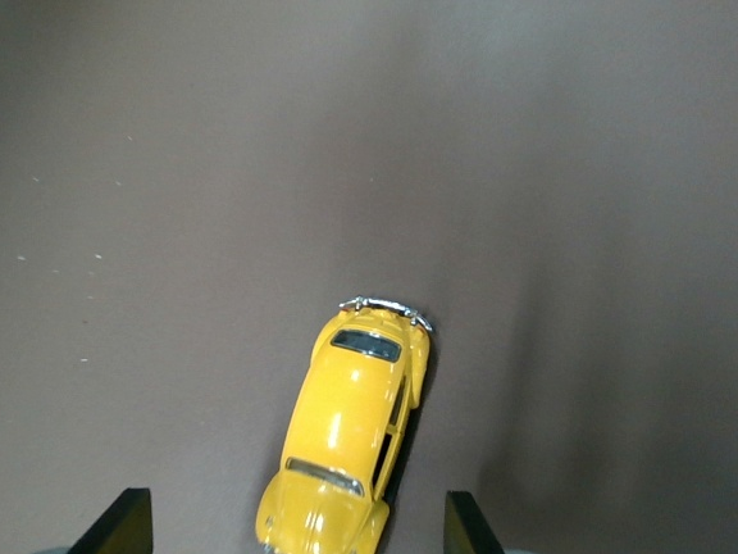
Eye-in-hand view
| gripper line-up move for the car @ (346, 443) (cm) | right: 1.5; up: 1.8 |
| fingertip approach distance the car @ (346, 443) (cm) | 0.6 |
